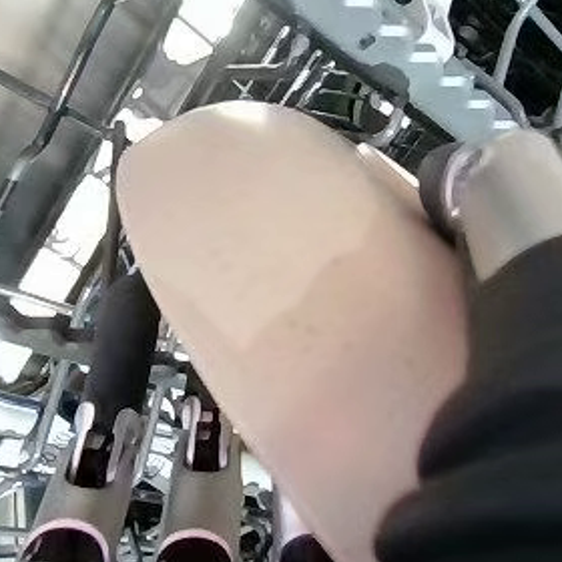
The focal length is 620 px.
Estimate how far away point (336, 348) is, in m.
0.075
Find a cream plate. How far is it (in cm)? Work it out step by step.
Pixel: (279, 316)
Opposite edges: (214, 399), (449, 251)
Apparent size = sqrt((449 - 214)**2 + (399 - 251)**2) = 278 px
True size ~ 3.7 cm
Distance = focal length * true size / apparent size = 620 * 3.7 / 278 = 8.3 cm
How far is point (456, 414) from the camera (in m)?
0.060
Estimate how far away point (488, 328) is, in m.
0.065
